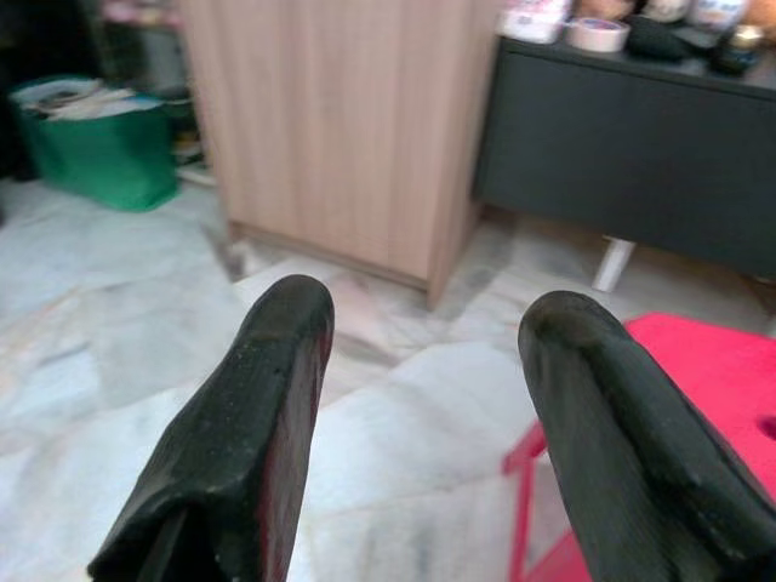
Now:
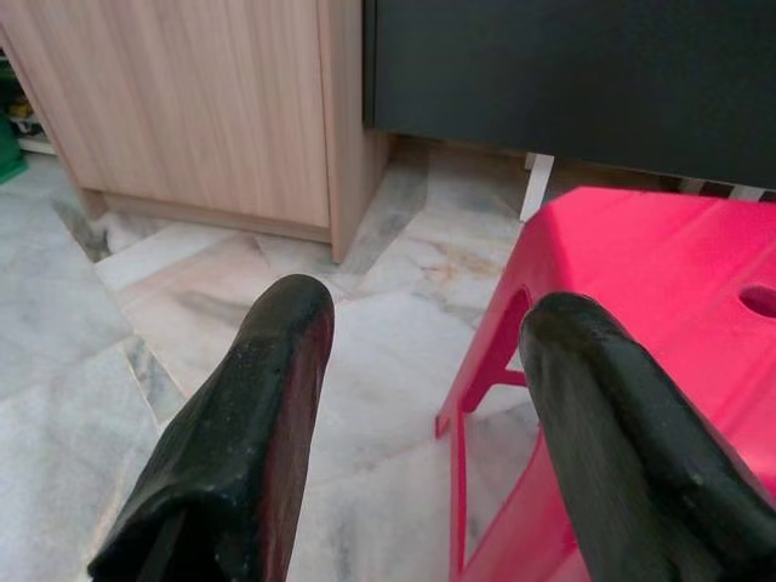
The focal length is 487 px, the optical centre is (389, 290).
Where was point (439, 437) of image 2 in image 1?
[507, 474]
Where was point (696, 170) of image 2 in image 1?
[766, 271]
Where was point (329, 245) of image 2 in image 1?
[424, 292]
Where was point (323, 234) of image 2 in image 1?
[422, 283]
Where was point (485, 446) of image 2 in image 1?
[544, 488]
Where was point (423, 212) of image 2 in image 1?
[507, 271]
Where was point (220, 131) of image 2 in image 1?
[353, 194]
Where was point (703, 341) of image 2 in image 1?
hidden
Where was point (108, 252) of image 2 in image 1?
[243, 275]
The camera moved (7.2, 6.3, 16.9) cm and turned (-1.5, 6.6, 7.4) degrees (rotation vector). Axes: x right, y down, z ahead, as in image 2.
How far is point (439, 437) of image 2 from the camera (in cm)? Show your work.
Match in image 1: (507, 474)
Lens distortion: small
Without the rotation = (507, 474) rotated by (1.5, -6.6, -7.4) degrees = (469, 443)
Parallax in x = 469 - 439 = 30 px
Pixels from centre = 469 - 389 = 80 px
Depth = (focal length * move right - pixels from centre * move ahead) / parallax = (487 * 7.2 - 80 * 16.9) / 30 = (3506.4 - 1352) / 30 = 2154.4 / 30 = 71.8 cm
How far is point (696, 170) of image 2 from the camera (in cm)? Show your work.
Match in image 1: (766, 271)
Lens distortion: small
Without the rotation = (766, 271) rotated by (1.5, -6.6, -7.4) degrees = (678, 219)
Parallax in y = 219 - 170 = 49 px
Pixels from centre = 219 - 290 = -71 px
Depth = (focal length * move down - pixels from centre * move ahead) / parallax = (487 * 6.3 - (-71) * 16.9) / 49 = (3068.1 - (-1199.9)) / 49 = 4268 / 49 = 87.1 cm
